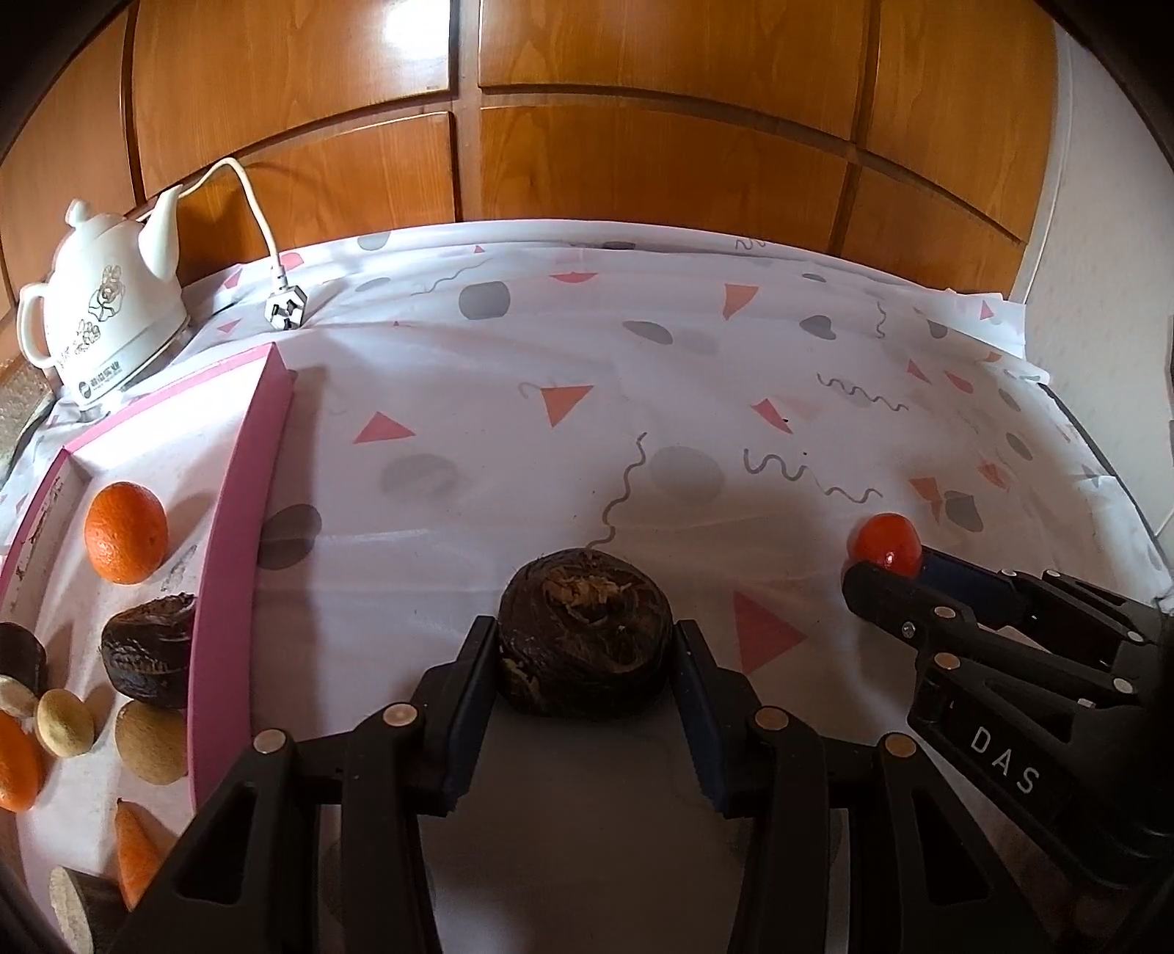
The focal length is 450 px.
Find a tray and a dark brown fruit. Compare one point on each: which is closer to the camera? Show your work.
Tray: at (202, 442), depth ~ 16.5 cm
Dark brown fruit: at (585, 624), depth ~ 10.2 cm
Depths: 10.2 < 16.5
Closer: dark brown fruit
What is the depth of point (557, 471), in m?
0.168
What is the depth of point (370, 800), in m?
0.053
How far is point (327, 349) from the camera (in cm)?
21.1
